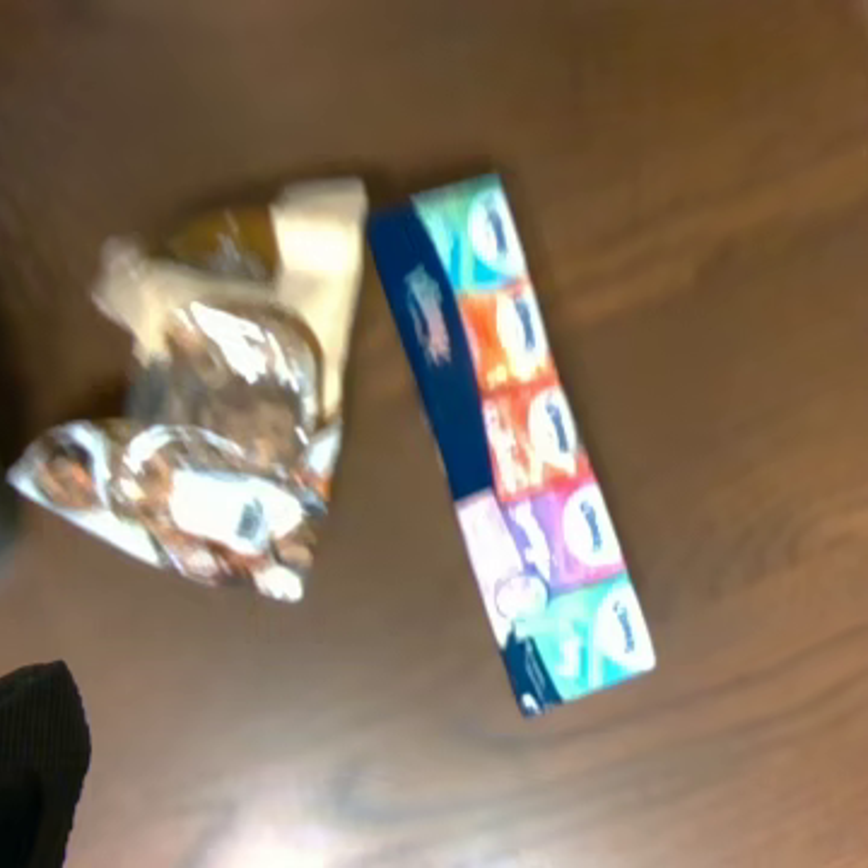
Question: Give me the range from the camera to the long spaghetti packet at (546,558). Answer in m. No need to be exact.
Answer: 0.39 m

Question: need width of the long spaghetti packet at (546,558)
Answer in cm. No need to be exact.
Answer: 7 cm

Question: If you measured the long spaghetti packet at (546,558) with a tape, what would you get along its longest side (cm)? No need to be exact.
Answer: 27 cm

